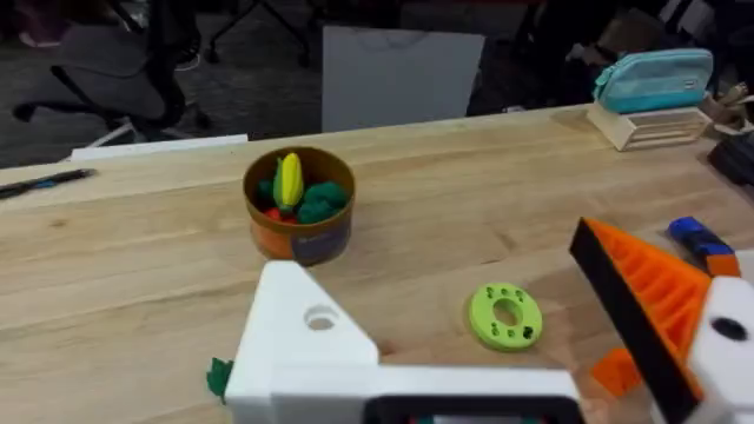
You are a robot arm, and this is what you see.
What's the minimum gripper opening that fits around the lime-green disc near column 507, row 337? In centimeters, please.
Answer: 9.0 centimeters
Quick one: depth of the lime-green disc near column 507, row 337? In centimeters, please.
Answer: 50.8 centimeters
